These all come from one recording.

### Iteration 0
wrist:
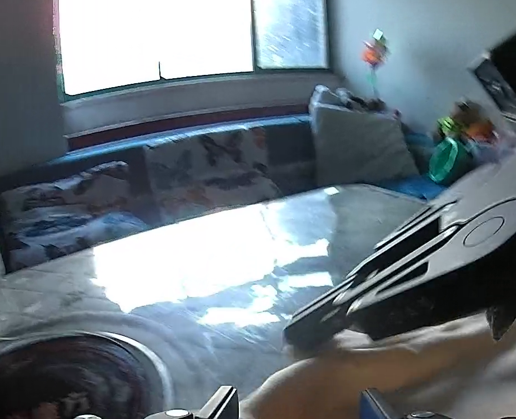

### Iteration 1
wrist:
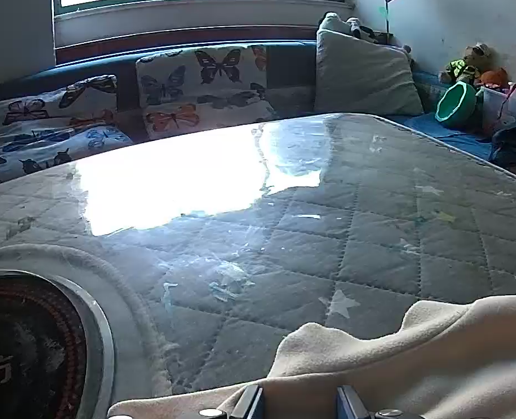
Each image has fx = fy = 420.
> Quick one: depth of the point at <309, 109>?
2.09 metres
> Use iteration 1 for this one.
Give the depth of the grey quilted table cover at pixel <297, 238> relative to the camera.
0.30 metres
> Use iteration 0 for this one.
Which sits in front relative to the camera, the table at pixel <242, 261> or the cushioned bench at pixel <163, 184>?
the table
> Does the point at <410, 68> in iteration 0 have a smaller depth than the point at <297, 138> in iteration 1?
nope
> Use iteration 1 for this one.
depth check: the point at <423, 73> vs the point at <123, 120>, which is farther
the point at <423, 73>
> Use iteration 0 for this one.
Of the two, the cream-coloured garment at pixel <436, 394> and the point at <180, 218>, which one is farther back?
the point at <180, 218>
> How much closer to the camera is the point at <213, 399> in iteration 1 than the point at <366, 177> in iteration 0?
2.03 metres
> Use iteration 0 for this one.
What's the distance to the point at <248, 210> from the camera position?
0.66 metres
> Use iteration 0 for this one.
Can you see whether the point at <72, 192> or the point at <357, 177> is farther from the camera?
the point at <357, 177>
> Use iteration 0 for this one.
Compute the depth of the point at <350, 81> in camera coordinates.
3.05 metres
